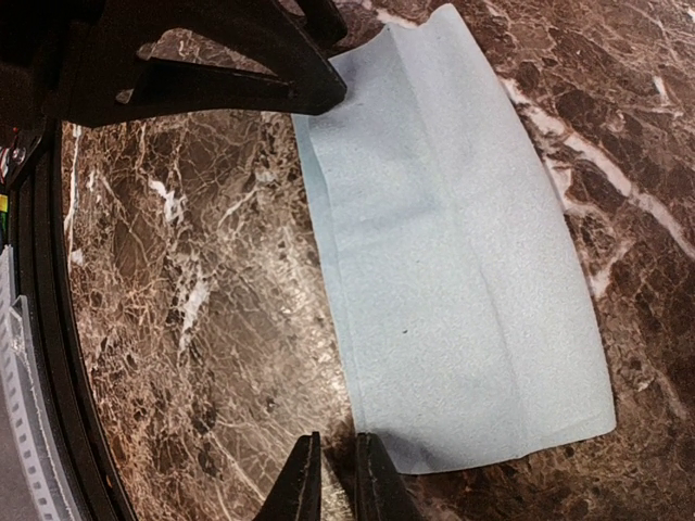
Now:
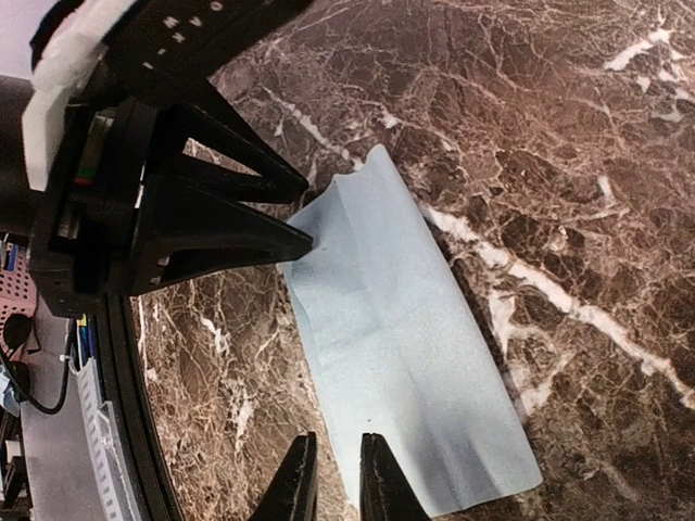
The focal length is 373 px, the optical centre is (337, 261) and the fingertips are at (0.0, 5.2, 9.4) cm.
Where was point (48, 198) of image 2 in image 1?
out of view
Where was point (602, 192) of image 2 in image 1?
[657, 91]
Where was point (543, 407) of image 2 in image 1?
[601, 299]
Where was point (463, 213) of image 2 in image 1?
[512, 75]
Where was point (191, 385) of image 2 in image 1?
[126, 266]
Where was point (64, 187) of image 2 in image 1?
out of view
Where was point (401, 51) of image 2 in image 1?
out of view
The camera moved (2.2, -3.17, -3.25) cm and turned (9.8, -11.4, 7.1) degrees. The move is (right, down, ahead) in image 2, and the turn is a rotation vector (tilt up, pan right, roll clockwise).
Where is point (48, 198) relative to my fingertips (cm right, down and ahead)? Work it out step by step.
In image 1: out of view, so can't triangulate
Estimated depth ≈ 7.7 cm
Right of the camera ≈ -7.6 cm
Down from the camera ≈ -1.7 cm
From the fingertips = (right, down, depth) − fingertips = (-7.6, -1.7, 7.7) − (0.0, 5.2, 9.4) = (-7.6, -6.9, -1.7) cm
Between the fingers? no
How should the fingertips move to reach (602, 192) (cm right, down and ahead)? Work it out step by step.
In image 1: (657, 91)
Lens distortion: too large to triangulate
Estimated depth ≈ 9.9 cm
Right of the camera ≈ 8.7 cm
Down from the camera ≈ -2.2 cm
From the fingertips = (right, down, depth) − fingertips = (8.7, -2.2, 9.9) − (0.0, 5.2, 9.4) = (8.7, -7.4, 0.5) cm
Between the fingers? no
